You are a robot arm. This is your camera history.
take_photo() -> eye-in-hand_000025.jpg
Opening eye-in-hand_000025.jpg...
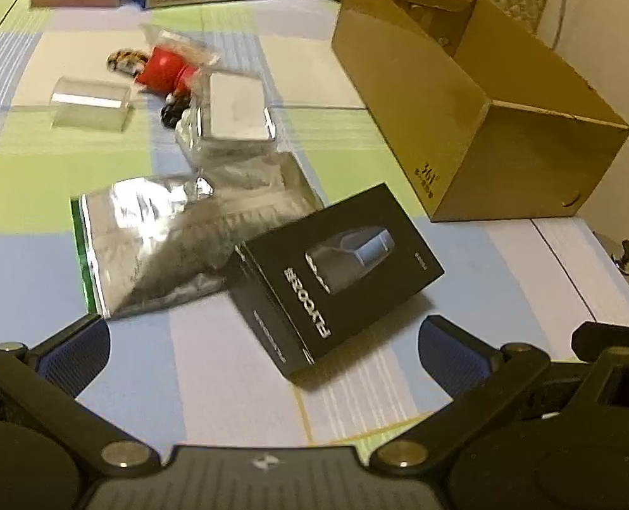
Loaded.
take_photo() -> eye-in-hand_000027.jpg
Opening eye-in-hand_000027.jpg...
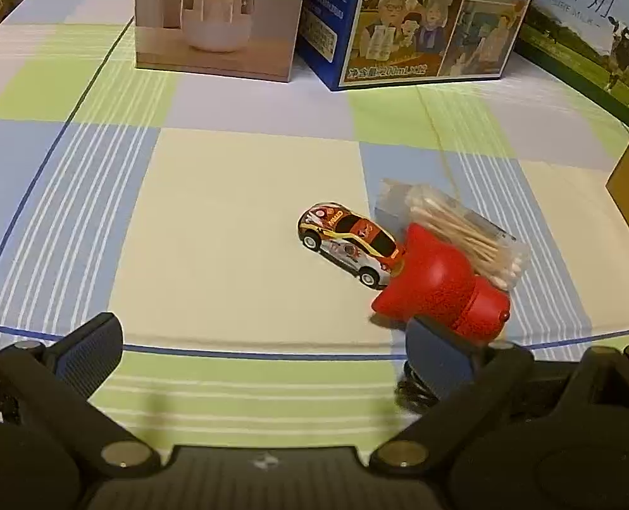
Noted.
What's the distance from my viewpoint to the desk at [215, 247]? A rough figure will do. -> 261 millimetres
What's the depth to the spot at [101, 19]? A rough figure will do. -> 410 millimetres
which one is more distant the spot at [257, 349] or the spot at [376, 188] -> the spot at [376, 188]
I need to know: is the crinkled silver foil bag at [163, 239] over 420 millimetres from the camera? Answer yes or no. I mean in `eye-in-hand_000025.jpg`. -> no
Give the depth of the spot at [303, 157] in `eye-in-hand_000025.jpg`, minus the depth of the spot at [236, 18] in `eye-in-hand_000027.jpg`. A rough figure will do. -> 110 millimetres
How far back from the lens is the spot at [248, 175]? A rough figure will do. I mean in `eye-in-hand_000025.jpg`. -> 325 millimetres
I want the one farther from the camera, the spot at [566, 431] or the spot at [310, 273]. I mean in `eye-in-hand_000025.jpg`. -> the spot at [310, 273]
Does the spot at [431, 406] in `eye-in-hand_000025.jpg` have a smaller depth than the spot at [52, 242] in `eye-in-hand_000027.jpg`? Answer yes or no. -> no
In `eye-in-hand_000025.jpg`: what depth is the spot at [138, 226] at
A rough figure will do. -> 283 millimetres
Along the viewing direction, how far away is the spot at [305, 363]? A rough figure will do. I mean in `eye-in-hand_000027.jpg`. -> 228 millimetres
